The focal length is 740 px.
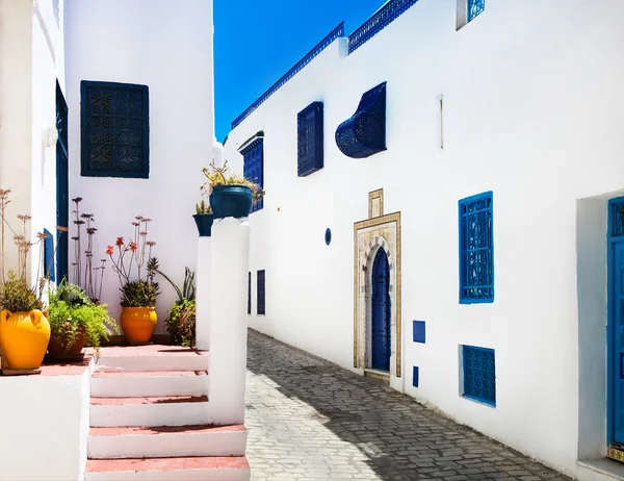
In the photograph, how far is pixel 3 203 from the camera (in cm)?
521

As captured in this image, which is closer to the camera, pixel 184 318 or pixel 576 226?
pixel 576 226

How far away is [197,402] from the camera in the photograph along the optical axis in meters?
5.99

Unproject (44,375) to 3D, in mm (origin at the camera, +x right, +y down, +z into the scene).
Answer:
(-1747, 878, 4836)

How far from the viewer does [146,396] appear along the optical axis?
623cm

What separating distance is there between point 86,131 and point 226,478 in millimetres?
4284

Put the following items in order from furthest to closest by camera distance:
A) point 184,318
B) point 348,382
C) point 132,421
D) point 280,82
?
1. point 280,82
2. point 348,382
3. point 184,318
4. point 132,421

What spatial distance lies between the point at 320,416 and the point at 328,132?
5576 millimetres

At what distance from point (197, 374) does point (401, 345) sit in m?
3.84

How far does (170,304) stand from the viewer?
320 inches

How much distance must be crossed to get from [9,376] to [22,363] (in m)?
0.14

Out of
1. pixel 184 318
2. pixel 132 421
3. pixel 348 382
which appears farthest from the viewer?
pixel 348 382

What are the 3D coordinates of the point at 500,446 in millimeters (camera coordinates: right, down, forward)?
(1848, 2011, 7258)

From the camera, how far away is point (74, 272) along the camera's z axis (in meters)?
7.88

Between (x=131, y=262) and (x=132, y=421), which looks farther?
(x=131, y=262)

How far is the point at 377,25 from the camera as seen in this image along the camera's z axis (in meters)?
10.9

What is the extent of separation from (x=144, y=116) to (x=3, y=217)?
10.4ft

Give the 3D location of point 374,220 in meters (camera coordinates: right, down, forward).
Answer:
(0.90, -0.29, 10.56)

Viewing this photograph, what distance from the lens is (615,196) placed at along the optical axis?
20.0 ft

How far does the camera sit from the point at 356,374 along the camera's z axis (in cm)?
1109

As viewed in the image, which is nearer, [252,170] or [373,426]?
[373,426]

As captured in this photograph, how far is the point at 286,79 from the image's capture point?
593 inches

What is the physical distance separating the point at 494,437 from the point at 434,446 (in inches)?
24.4
